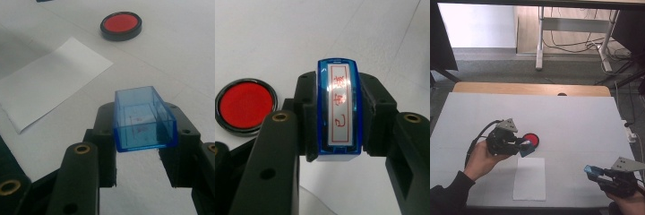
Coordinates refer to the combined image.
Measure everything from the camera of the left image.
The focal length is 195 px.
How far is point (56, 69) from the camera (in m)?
0.29
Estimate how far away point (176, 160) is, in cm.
7.8
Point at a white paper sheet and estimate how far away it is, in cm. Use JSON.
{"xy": [51, 81], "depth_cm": 27.1}
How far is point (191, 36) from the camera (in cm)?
29.6
